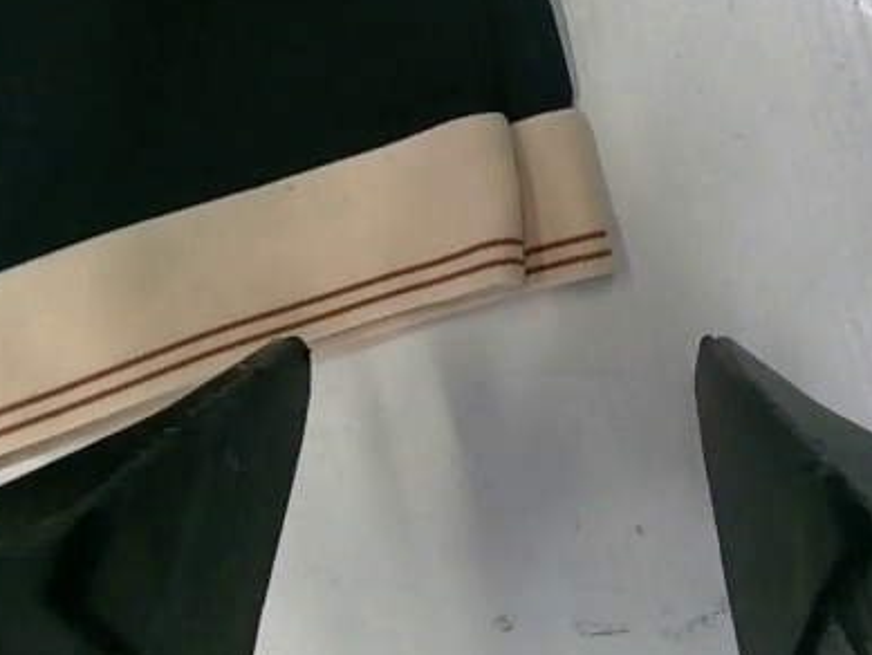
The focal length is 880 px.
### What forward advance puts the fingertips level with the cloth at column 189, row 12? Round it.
In the pointing direction, the distance still to close between the jaws and the cloth at column 189, row 12 is 3 inches.

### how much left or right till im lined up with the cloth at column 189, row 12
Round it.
Lining my fingers up with the cloth at column 189, row 12 takes a sideways move of 3 inches to the left.

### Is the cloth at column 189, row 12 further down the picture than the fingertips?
No.

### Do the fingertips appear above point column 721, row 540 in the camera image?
Yes.

